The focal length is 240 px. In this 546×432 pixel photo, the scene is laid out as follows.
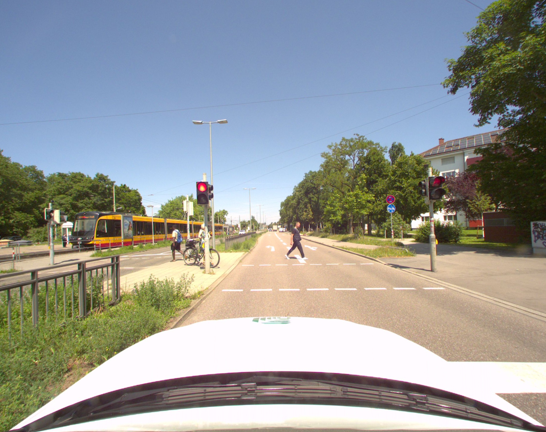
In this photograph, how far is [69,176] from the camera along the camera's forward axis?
178 ft

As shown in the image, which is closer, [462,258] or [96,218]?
[462,258]

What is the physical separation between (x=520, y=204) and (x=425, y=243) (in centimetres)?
551

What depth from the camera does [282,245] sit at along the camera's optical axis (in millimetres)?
20911

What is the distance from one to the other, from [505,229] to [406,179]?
12.6m

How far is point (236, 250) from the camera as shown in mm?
14991

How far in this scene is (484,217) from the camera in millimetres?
18381

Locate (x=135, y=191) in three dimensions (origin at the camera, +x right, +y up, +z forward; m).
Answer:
(-42.92, 7.61, 73.00)

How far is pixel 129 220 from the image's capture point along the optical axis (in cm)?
1978

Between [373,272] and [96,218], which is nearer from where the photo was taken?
[373,272]

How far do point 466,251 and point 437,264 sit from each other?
441 cm

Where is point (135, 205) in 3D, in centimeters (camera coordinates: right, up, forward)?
(-3893, 273, 6598)

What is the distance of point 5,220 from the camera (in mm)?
58490

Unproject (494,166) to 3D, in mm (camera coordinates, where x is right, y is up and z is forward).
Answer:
(11178, 2467, 12311)

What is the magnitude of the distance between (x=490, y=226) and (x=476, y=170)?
29.5ft

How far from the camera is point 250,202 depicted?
42.2 meters

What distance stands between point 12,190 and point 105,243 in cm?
6316

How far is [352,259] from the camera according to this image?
36.4 feet

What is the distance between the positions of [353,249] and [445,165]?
4212cm

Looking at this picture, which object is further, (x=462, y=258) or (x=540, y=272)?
(x=462, y=258)

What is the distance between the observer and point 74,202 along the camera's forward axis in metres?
48.9

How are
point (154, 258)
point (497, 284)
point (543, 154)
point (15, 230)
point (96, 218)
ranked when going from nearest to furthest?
point (497, 284) < point (543, 154) < point (154, 258) < point (96, 218) < point (15, 230)

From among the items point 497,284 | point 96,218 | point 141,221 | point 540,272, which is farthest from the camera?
point 141,221
